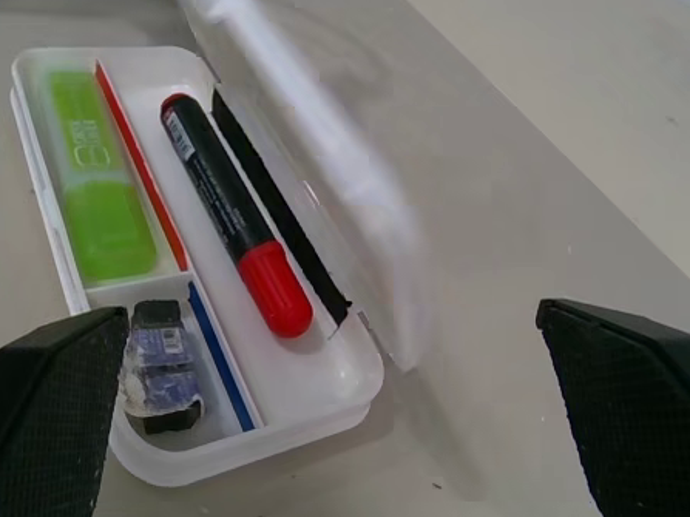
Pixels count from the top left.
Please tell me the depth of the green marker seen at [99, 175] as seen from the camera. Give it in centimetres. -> I'd estimate 22.5 cm.
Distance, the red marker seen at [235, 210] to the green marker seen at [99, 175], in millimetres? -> approx 54 mm
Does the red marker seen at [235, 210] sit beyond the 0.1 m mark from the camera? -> yes
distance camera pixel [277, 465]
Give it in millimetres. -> It's 190 mm away.
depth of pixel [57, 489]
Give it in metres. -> 0.068 m, roughly.
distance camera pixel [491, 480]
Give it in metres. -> 0.205 m from the camera.
